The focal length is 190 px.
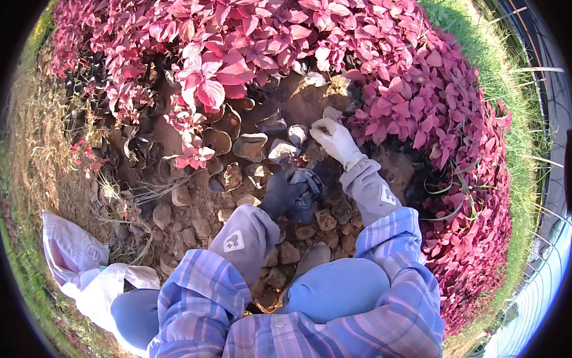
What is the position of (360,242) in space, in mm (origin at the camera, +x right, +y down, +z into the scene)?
(153, 132, 356)

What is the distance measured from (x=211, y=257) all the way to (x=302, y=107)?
0.462m

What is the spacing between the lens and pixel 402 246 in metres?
0.297

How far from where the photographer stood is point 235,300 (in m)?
0.259

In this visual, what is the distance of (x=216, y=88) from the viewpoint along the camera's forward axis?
278 mm

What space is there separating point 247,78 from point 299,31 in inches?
5.96

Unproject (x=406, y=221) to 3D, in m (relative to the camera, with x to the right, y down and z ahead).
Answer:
(0.229, 0.084, 0.305)

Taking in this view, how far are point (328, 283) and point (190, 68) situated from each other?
386mm

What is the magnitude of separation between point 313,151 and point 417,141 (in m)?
0.279

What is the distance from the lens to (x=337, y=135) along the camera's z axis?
384 millimetres

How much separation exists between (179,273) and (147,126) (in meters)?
0.429

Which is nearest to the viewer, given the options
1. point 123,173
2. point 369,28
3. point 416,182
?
point 369,28

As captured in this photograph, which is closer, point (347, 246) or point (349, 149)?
point (349, 149)

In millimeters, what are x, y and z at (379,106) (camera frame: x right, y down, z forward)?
(194, -148, 342)

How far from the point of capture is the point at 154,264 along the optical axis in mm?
448

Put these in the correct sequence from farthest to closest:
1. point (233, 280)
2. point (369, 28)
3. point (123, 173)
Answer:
point (123, 173)
point (369, 28)
point (233, 280)

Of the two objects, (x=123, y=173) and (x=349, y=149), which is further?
(x=123, y=173)

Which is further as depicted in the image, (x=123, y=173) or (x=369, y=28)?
(x=123, y=173)

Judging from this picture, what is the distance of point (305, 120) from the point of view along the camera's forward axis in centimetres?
54.3

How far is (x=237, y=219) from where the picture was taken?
37.0 cm

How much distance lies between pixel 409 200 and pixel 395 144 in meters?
0.243

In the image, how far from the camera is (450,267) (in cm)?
42.2

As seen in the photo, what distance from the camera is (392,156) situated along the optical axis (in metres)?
0.620
